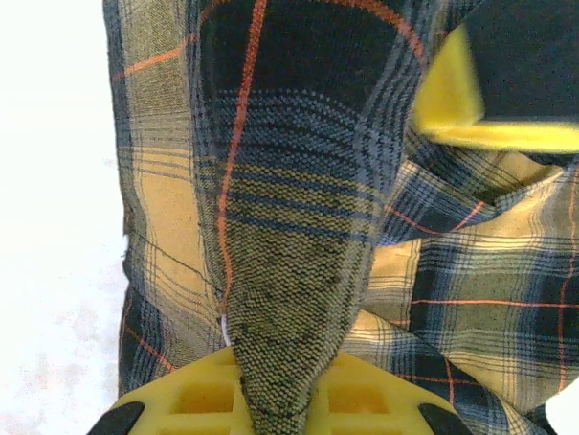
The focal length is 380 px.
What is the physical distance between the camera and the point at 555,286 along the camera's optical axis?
0.853 feet

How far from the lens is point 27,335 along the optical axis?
0.777ft

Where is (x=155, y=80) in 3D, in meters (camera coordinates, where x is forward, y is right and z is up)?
(0.145, -0.052, 0.053)

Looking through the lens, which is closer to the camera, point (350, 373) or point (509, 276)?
point (350, 373)

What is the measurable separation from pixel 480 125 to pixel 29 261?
25.9 centimetres

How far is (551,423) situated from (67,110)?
40.1cm

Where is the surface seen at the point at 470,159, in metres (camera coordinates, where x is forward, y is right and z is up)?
(0.228, 0.108, 0.035)

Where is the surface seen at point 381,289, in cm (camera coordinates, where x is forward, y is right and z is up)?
(25.1, 6.1, -4.8)

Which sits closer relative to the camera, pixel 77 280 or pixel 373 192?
pixel 373 192

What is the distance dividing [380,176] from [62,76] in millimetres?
232

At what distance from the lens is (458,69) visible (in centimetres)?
13.5

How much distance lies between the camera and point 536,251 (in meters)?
0.252

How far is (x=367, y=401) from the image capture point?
0.070 metres

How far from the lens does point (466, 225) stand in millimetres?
234

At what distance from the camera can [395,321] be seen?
25.5cm

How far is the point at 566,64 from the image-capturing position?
0.115 metres

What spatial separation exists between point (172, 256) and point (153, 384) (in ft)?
0.345

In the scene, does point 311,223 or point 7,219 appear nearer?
point 311,223

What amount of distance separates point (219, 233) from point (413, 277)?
218 millimetres

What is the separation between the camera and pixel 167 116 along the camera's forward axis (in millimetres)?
150

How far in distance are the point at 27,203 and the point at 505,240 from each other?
0.305m
